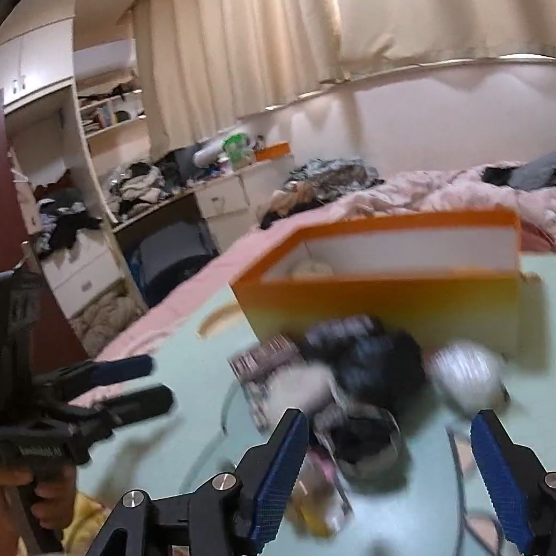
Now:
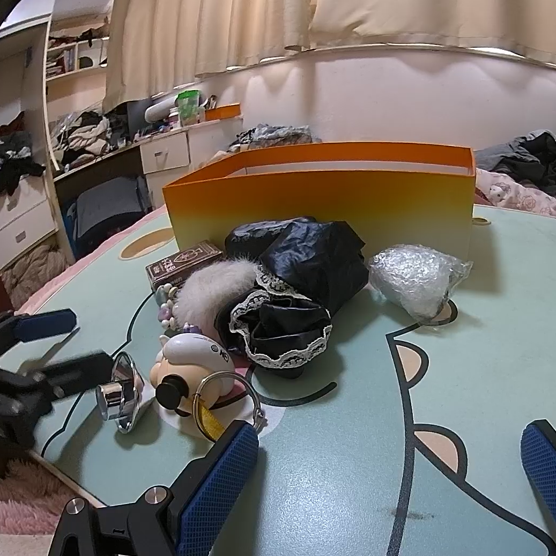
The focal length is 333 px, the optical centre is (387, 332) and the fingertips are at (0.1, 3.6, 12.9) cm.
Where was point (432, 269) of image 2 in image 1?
[481, 370]
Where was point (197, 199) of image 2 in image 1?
[264, 296]
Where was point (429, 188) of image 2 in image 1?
[474, 288]
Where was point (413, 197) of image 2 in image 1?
[462, 296]
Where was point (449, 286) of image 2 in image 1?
[499, 375]
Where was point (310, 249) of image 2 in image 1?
[375, 368]
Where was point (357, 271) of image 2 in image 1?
[417, 374]
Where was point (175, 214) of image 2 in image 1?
[245, 306]
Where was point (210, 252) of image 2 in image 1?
[287, 348]
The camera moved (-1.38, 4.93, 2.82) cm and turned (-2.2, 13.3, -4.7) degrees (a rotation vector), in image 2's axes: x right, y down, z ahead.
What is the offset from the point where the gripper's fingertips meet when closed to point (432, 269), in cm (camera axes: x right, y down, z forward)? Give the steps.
Same point in image 1: (481, 370)
Lens distortion: small
Without the rotation = (481, 370) rotated by (2.2, -13.3, 4.7) degrees = (398, 360)
Disparity in y = 360 - 269 = 91 px
Pixels from centre = 360 - 332 = 28 px
Depth = (focal length × move down - pixels from centre × move ahead) / disparity = (333 × 4.93 - 28 × 2.82) / 91 = (1641.69 - 78.96) / 91 = 1562.73 / 91 = 17.2 cm
Right of the camera = (x - centre x) × depth / focal length = (432 - 387) × 17.2 / 333 = 2.3 cm
Down from the camera = (y - centre y) × depth / focal length = (269 - 332) × 17.2 / 333 = -3.3 cm
Offset = (right, down, depth) - fingertips = (2.3, -3.3, 17.2) - (0.1, 3.6, 12.9) = (2.2, -6.9, 4.3) cm
Would closing now pinch that exact spot? no
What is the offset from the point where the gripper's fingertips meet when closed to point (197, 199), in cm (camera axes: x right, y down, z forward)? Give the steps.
Same point in image 1: (264, 296)
Lens distortion: too large to triangulate
Estimated depth ≈ 20.6 cm
Right of the camera ≈ -14.4 cm
Down from the camera ≈ -10.1 cm
Offset = (right, down, depth) - fingertips = (-14.4, -10.1, 20.6) - (0.1, 3.6, 12.9) = (-14.5, -13.7, 7.7) cm
Would closing now pinch that exact spot? no
